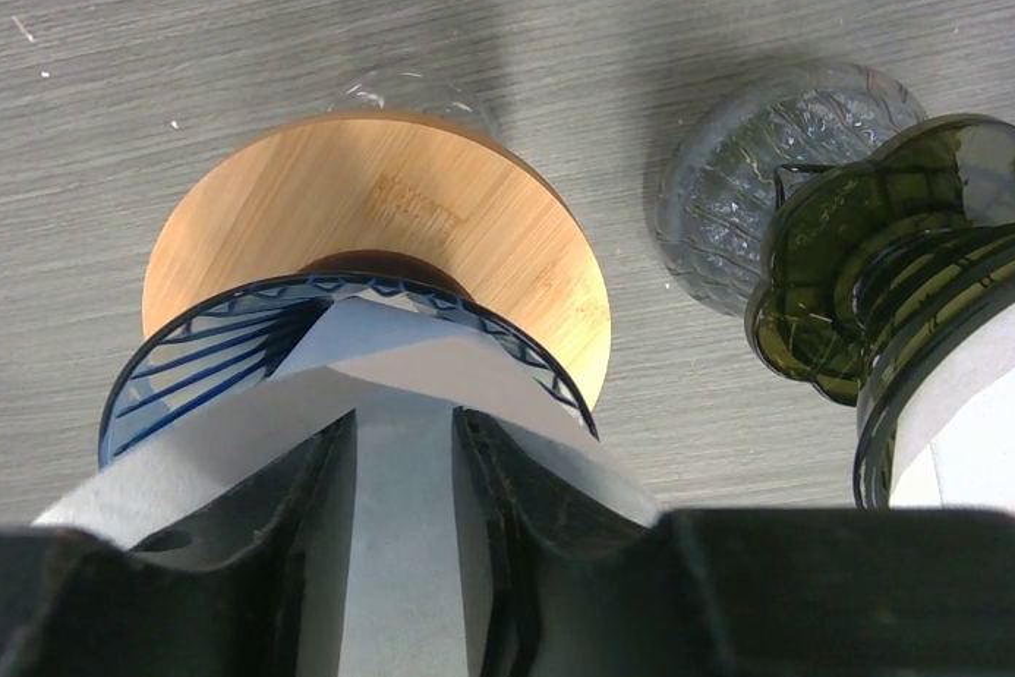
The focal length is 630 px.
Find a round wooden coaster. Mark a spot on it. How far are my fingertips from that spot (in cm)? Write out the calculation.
Where the fingertips would meet: pixel (406, 415), depth ≈ 14.9 cm
Round wooden coaster: pixel (362, 180), depth ≈ 13.8 cm
Ahead = object depth - fingertip depth = 13.8 - 14.9 = -1.1 cm
Right of the fingertips ≈ -0.9 cm
Down from the fingertips ≈ -5.2 cm
Straight-line distance = sqrt(ahead^2 + right^2 + down^2) = sqrt((-1.1)^2 + (-0.9)^2 + (-5.2)^2) = 5.4 cm
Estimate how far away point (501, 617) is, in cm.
7.1
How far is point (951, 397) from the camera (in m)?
0.116
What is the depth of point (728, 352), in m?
0.329
